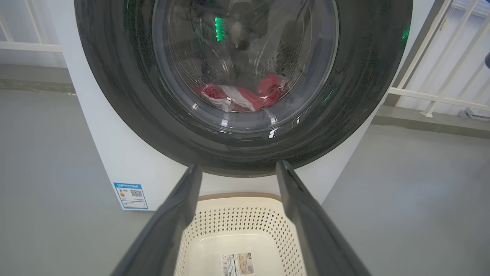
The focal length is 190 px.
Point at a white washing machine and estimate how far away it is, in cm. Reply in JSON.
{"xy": [230, 85], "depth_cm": 43.4}
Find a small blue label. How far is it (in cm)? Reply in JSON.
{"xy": [130, 191], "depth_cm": 45.4}
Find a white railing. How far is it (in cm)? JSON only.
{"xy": [443, 95], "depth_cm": 113.6}
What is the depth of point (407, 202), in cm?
68.9
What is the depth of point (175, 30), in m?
0.300
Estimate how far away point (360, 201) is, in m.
0.663
